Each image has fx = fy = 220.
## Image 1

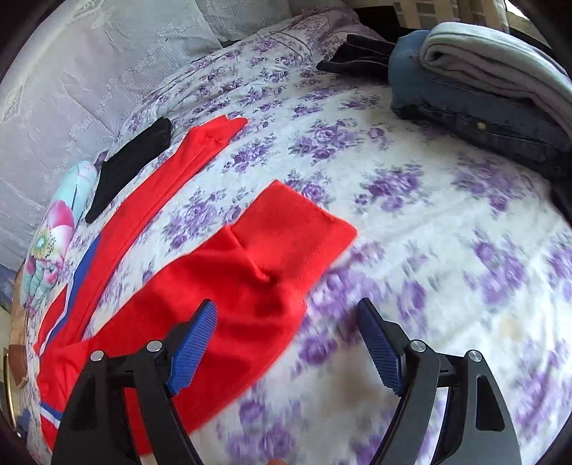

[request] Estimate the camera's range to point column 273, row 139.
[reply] roughly 8.9 inches
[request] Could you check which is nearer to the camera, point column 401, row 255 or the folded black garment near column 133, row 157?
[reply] point column 401, row 255
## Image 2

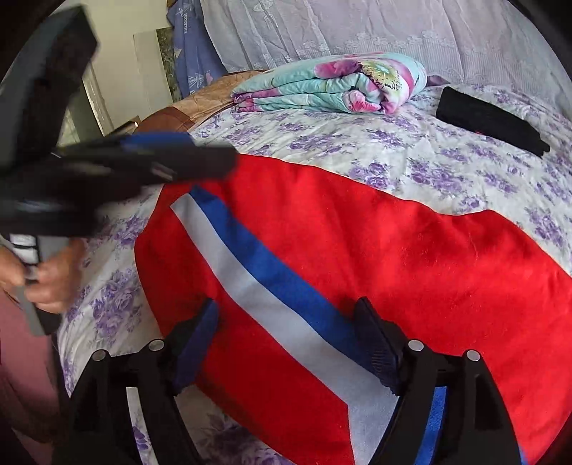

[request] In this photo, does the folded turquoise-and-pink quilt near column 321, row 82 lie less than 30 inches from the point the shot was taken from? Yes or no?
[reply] yes
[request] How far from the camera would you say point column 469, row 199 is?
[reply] roughly 6.1 inches
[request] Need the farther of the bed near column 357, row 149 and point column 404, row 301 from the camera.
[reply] the bed near column 357, row 149
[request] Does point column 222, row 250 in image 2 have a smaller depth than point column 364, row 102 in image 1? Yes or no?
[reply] yes
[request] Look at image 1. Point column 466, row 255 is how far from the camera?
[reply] roughly 3.6 inches
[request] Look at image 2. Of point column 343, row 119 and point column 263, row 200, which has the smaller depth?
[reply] point column 263, row 200
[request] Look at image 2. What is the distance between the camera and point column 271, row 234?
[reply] roughly 5.0 inches
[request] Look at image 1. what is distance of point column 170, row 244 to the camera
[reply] roughly 7.2 inches
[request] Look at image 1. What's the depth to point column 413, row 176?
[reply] roughly 5.3 inches
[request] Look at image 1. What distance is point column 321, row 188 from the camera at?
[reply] roughly 6.3 inches
